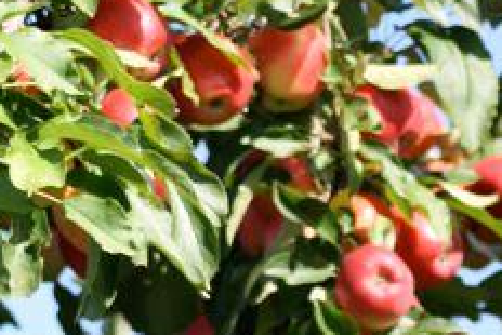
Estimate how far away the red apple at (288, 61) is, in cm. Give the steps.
Edge pixels: (301, 24), (301, 108)
True size ≈ 8.8 cm
Apparent size = 108 - 24 = 84 px
Focal length ≈ 2410 px
Depth = focal length * true size / apparent size = 2410 * 8.8 / 84 = 252.5 cm
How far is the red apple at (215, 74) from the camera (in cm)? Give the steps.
Edge pixels: (205, 35), (205, 127)
True size ≈ 9.4 cm
Apparent size = 127 - 35 = 92 px
Depth = focal length * true size / apparent size = 2410 * 9.4 / 92 = 246.2 cm
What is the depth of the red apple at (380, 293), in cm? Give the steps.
Edge pixels: (374, 243), (374, 333)
True size ≈ 9.0 cm
Apparent size = 333 - 243 = 90 px
Depth = focal length * true size / apparent size = 2410 * 9.0 / 90 = 241.0 cm
